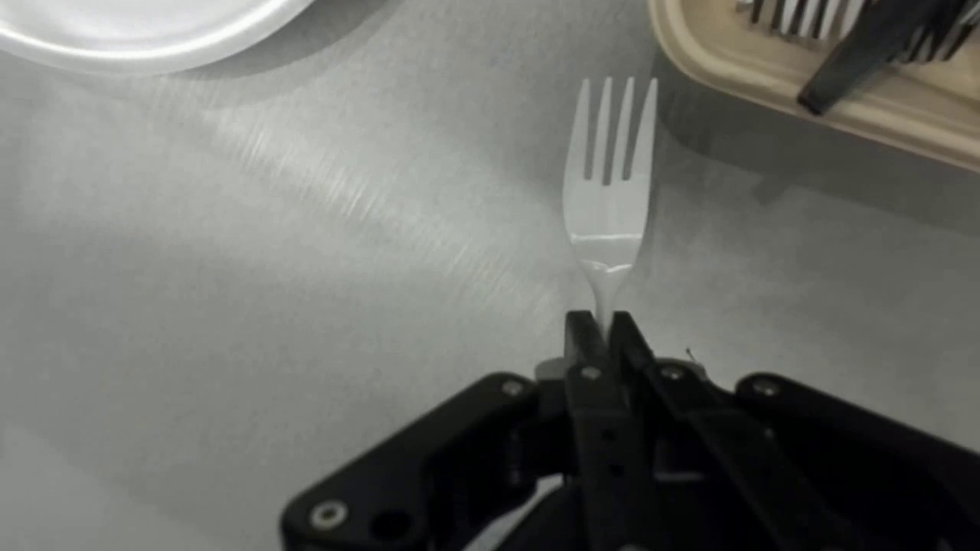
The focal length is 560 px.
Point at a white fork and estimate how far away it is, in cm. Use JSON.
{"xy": [607, 209], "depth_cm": 19.7}
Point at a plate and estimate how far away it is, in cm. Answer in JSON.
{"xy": [144, 37], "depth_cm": 18.8}
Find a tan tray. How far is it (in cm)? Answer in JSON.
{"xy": [909, 109], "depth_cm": 14.8}
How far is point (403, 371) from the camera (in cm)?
24.8
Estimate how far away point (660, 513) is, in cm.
7.8
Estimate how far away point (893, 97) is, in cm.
17.0
